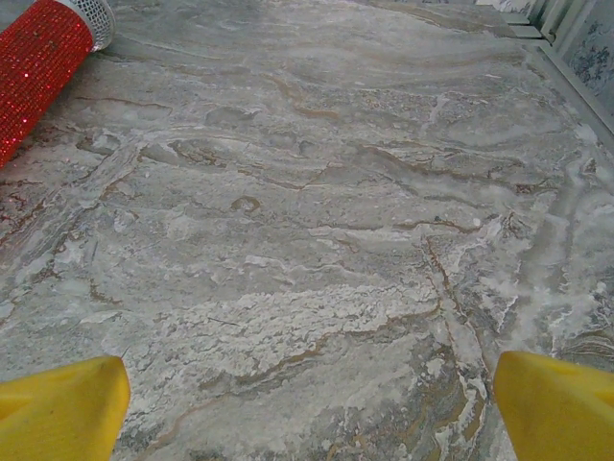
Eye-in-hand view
distance from camera to the surface at column 592, row 127 in mm? Return JSON.
Answer:
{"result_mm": 260}
distance from camera to the surface at column 58, row 388 in mm? Return JSON.
Answer:
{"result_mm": 74}
distance from camera to the surface at column 269, row 400 in mm? Return JSON.
Answer:
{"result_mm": 143}
distance from camera to the surface at column 554, row 420 in mm? Return JSON.
Answer:
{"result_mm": 73}
